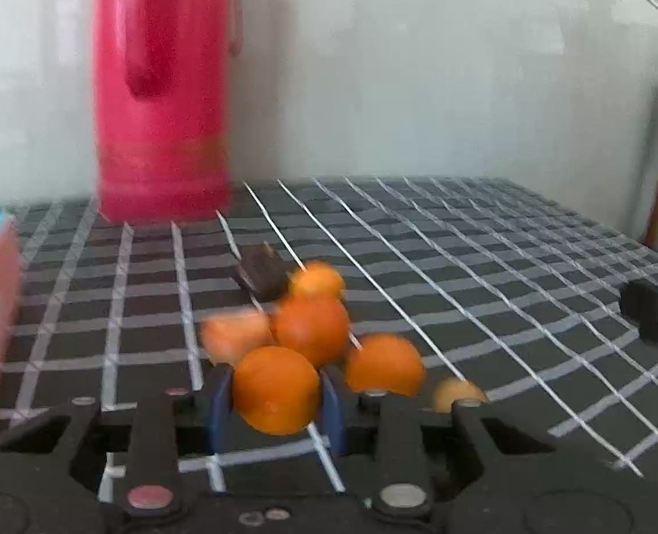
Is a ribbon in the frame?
no
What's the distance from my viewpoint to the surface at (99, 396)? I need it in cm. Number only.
18
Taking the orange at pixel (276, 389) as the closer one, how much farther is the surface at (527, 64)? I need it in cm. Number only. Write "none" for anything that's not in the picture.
52
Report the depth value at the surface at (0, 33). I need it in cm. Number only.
34
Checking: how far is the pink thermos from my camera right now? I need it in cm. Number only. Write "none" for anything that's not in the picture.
33
